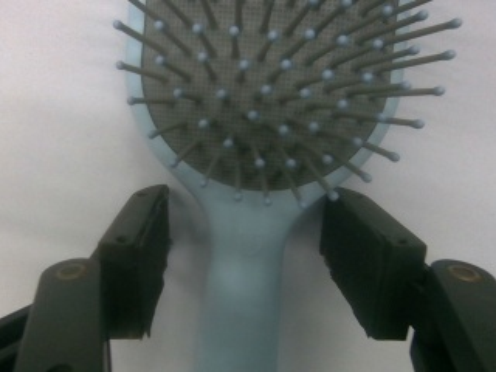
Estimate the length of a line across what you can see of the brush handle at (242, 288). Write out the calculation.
True size: about 1.8 cm
Endpoints: (206, 286), (280, 291)
Size in pixels = sqrt((280 - 206)^2 + (291 - 286)^2) = 74 px
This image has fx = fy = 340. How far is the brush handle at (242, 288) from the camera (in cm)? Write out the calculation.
Distance from the camera = focal length * true size / size in pixels = 340 * 1.8 / 74 = 8.3 cm
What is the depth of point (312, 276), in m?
0.114
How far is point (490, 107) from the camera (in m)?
0.109
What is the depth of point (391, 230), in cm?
7.0
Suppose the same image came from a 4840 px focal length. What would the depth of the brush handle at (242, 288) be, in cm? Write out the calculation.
Distance from the camera = focal length * true size / size in pixels = 4840 * 1.8 / 74 = 117.7 cm
